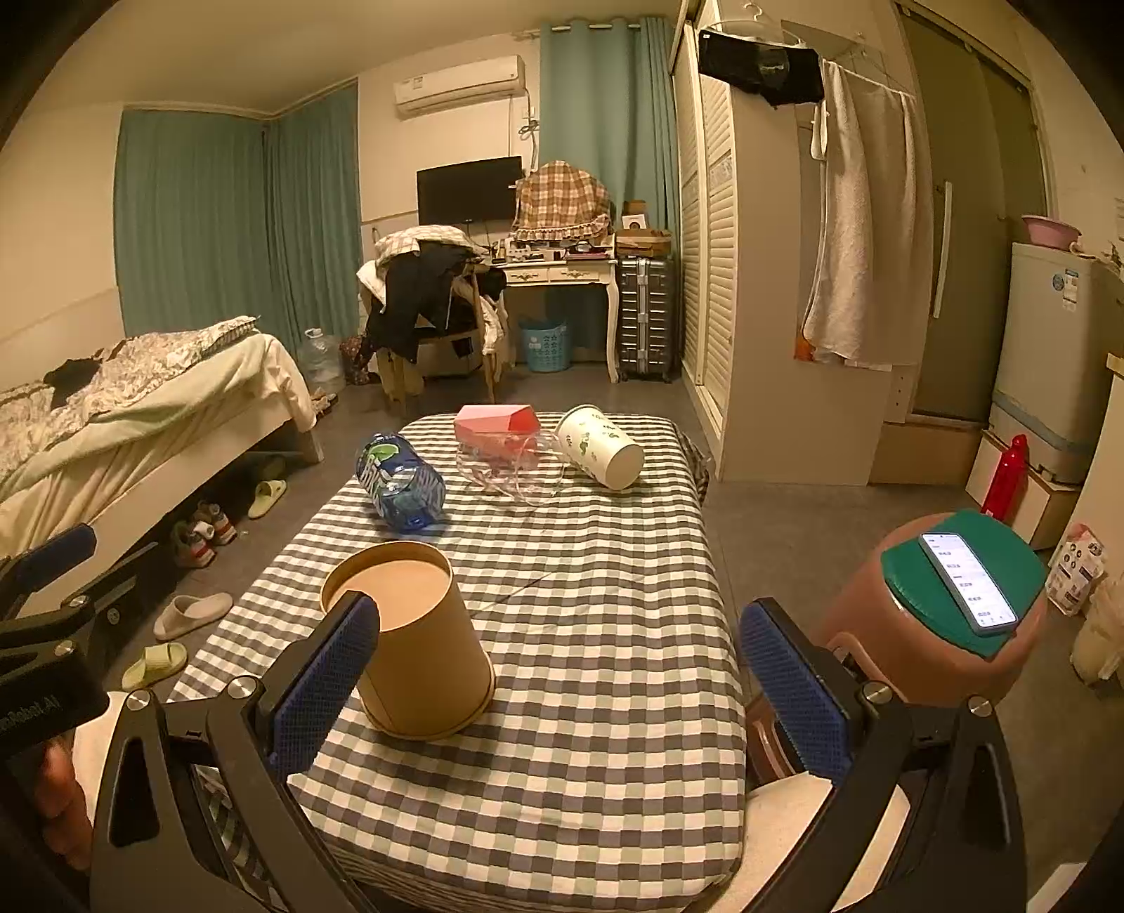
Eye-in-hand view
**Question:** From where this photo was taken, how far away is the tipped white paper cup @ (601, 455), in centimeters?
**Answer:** About 42.4 cm.

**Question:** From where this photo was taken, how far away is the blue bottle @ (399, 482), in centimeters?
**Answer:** About 36.5 cm.

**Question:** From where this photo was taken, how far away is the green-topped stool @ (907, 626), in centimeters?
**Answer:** About 30.4 cm.

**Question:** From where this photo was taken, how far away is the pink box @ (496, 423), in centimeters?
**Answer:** About 49.5 cm.

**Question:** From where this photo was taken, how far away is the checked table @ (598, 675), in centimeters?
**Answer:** About 24.6 cm.

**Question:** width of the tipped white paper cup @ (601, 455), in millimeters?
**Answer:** Approximately 59 mm.

